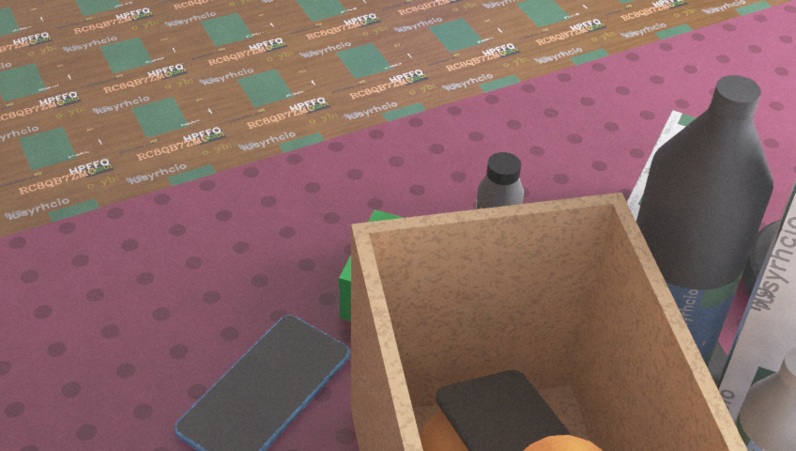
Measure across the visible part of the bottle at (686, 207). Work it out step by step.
Actual size ≈ 8.5 cm
Edges: (644, 192), (756, 233)
Apparent size = √((756 − 644)² + (233 − 192)²) = 119 px
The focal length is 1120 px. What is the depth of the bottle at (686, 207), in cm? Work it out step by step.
Depth = focal length × actual size / apparent size = 1120 × 8.5 / 119 = 80.0 cm
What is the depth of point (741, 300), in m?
1.041
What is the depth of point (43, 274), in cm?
103.6
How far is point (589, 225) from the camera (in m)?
0.819
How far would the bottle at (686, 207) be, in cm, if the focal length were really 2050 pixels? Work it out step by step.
Depth = focal length × actual size / apparent size = 2050 × 8.5 / 119 = 146.4 cm
